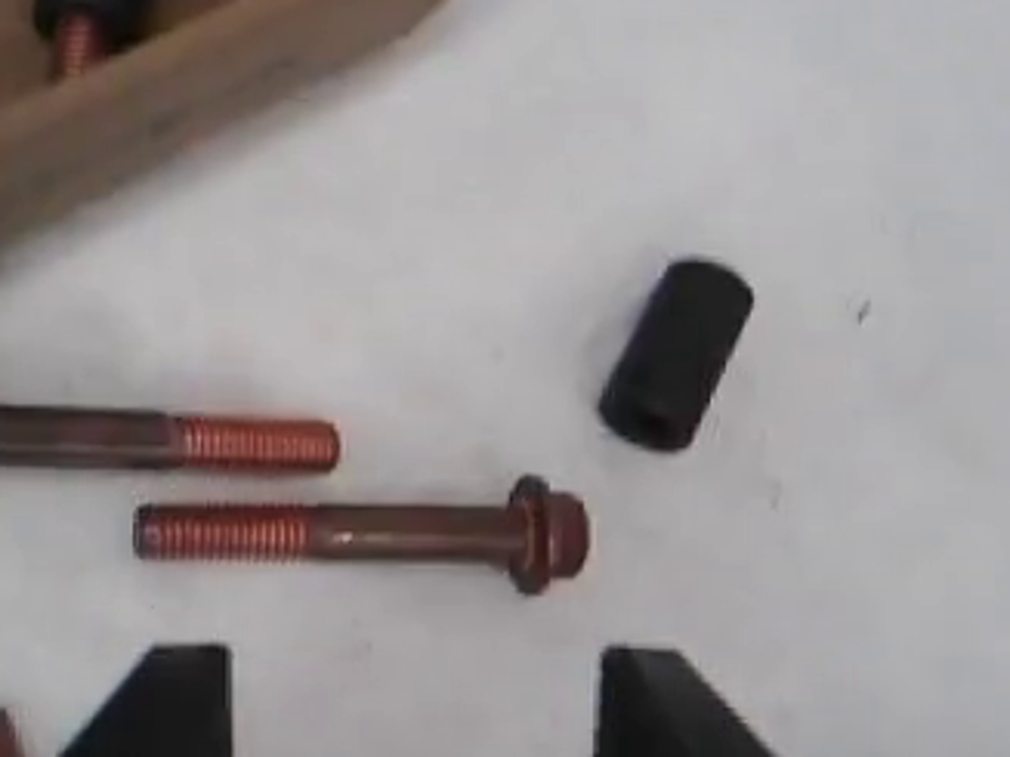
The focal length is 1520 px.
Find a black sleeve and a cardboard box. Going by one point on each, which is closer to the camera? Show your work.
Black sleeve: pixel (677, 353), depth ≈ 27.1 cm
Cardboard box: pixel (35, 180), depth ≈ 22.0 cm
Depths: 22.0 < 27.1
Answer: cardboard box
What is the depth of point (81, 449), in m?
0.23
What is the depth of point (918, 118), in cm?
32.7
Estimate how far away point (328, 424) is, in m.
0.25
